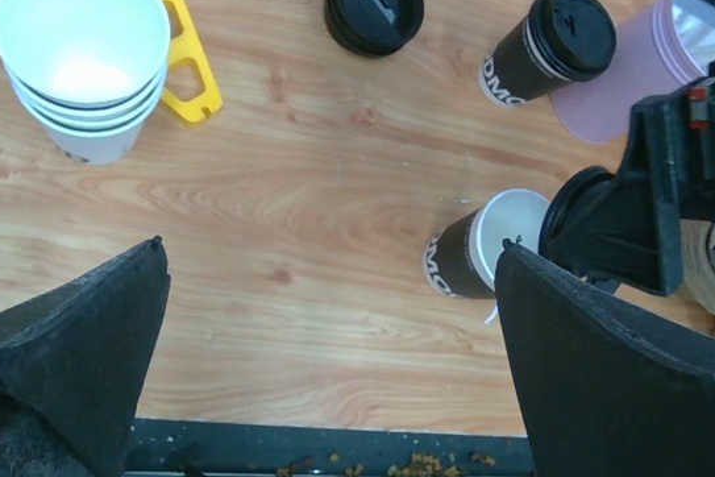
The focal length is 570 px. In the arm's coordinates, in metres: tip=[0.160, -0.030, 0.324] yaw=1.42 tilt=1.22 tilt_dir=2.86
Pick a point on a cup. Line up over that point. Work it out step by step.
Cup: pixel (464, 248)
Where the gripper would land: (192, 325)
Gap right in the image ≈ 0.192 m
Gap up in the image ≈ 0.060 m
Image right, in the arm's axes = (cos(yaw), sin(yaw)) = (cos(1.42), sin(1.42)) = (0.150, 0.989)
Image up, in the arm's axes = (-sin(yaw), cos(yaw)) = (-0.989, 0.150)
Move = gap right * image right + gap up * image up = 0.192 * (0.150, 0.989) + 0.060 * (-0.989, 0.150) = (-0.031, 0.199) m
New position = tip + move = (0.160, -0.030) + (-0.031, 0.199) = (0.129, 0.169) m
Distance to move = sqrt((-0.031)^2 + 0.199^2) = 0.201 m
Lined up before the move (within 0.02 m)? 0.201 >= 0.02, so no
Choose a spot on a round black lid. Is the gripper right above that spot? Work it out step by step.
Round black lid: pixel (580, 33)
Where the gripper would land: (192, 325)
Gap right in the image ≈ 0.305 m
Gap up in the image ≈ 0.256 m
Image right, in the arm's axes = (cos(yaw), sin(yaw)) = (cos(1.42), sin(1.42)) = (0.150, 0.989)
Image up, in the arm's axes = (-sin(yaw), cos(yaw)) = (-0.989, 0.150)
Move = gap right * image right + gap up * image up = 0.305 * (0.150, 0.989) + 0.256 * (-0.989, 0.150) = (-0.207, 0.340) m
New position = tip + move = (0.160, -0.030) + (-0.207, 0.340) = (-0.047, 0.310) m
Distance to move = sqrt((-0.207)^2 + 0.340^2) = 0.398 m
Lined up (within 0.02 m)? 0.398 >= 0.02, so no
